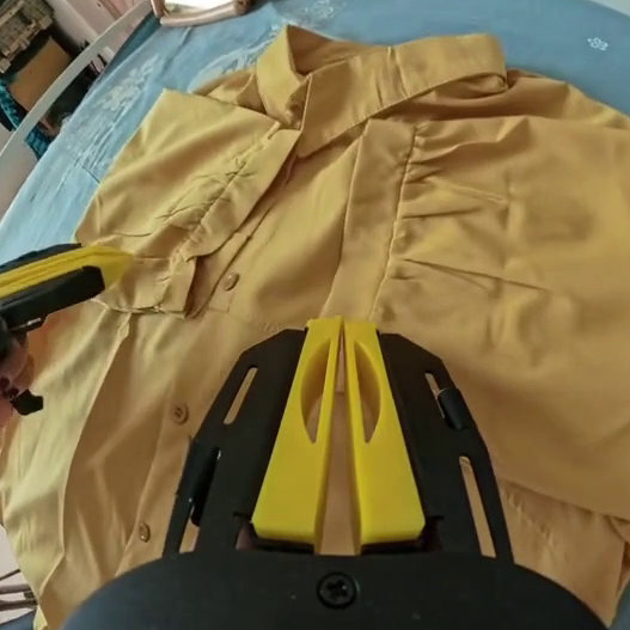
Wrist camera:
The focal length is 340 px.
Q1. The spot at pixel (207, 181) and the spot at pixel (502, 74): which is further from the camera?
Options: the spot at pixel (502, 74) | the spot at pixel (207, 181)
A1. the spot at pixel (207, 181)

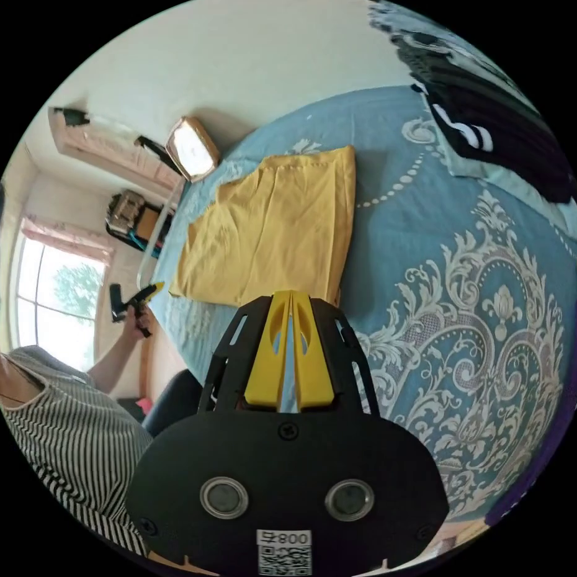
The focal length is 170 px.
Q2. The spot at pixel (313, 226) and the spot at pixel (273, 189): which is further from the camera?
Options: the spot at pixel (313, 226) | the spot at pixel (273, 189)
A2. the spot at pixel (273, 189)

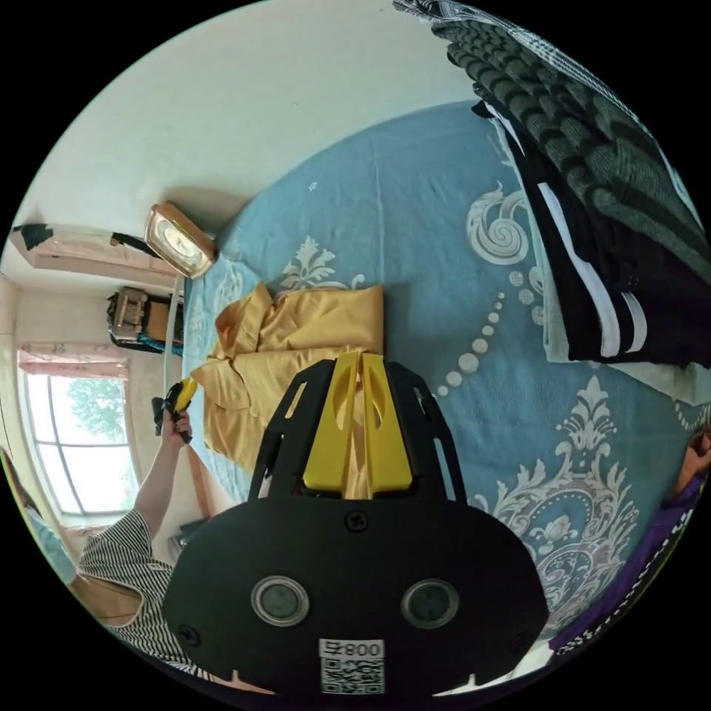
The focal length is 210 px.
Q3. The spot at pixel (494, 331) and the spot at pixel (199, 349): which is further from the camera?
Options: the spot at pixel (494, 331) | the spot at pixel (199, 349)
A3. the spot at pixel (199, 349)

